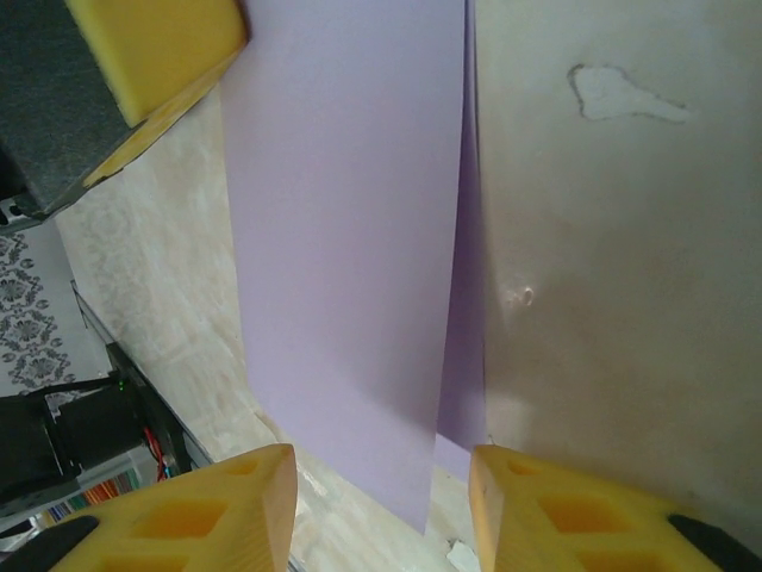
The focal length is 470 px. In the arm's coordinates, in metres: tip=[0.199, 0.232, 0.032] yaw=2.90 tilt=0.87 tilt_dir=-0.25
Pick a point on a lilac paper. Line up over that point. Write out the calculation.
Lilac paper: at (342, 95)
Going straight down, the gripper lands at: (461, 417)
Gap right in the picture ≈ -0.040 m
Gap up in the picture ≈ 0.066 m
Picture right, in the arm's axes = (cos(yaw), sin(yaw)) = (cos(2.90), sin(2.90)) = (-0.971, 0.239)
Picture up, in the arm's axes = (-sin(yaw), cos(yaw)) = (-0.239, -0.971)
Move = gap right * picture right + gap up * picture up = -0.040 * (-0.971, 0.239) + 0.066 * (-0.239, -0.971) = (0.023, -0.074) m
New position = tip + move = (0.199, 0.232) + (0.023, -0.074) = (0.222, 0.158) m
Distance to move = sqrt(0.023^2 + (-0.074)^2) = 0.077 m
Lined up to begin with (within 0.02 m)? 0.077 >= 0.02, so no
